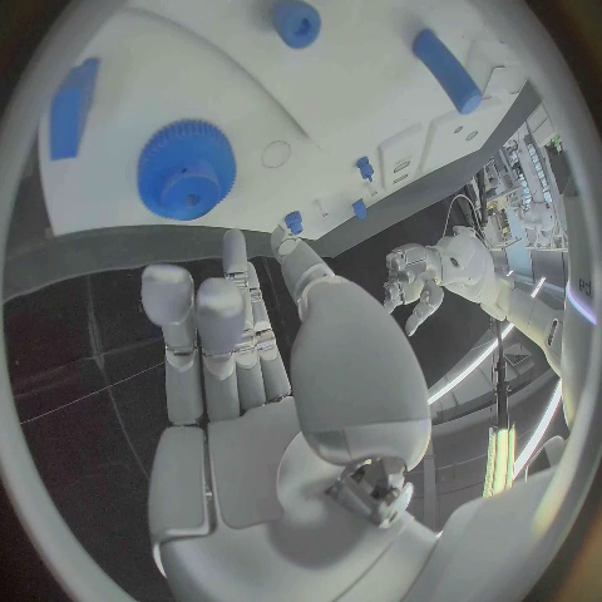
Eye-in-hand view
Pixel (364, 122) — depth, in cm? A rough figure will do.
10 centimeters
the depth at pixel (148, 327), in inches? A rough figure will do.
19 inches
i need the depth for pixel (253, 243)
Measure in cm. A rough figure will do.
26 centimeters
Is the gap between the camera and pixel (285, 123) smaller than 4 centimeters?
no
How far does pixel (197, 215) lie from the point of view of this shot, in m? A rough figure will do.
0.10 meters
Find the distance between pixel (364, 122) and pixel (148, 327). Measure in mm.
731 millimeters
